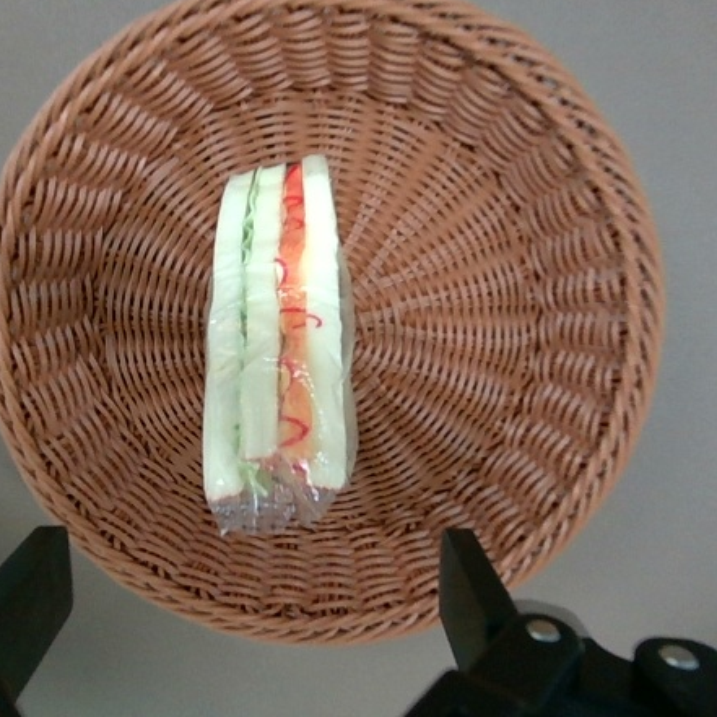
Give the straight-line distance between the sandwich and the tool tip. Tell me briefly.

Straight-line range from the fingertips to the sandwich: 3.1 inches.

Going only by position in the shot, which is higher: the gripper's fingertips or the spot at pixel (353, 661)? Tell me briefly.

The gripper's fingertips are higher in the shot.

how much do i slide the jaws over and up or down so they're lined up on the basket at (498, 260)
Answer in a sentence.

Pointing the fingers straight at the basket calls for a shift of 4.1 inches to the right and 2.5 inches up.

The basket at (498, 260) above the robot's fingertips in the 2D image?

Yes.

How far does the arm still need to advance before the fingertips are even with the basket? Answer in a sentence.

The along-axis distance from the fingertips to the basket works out to 5.9 inches.

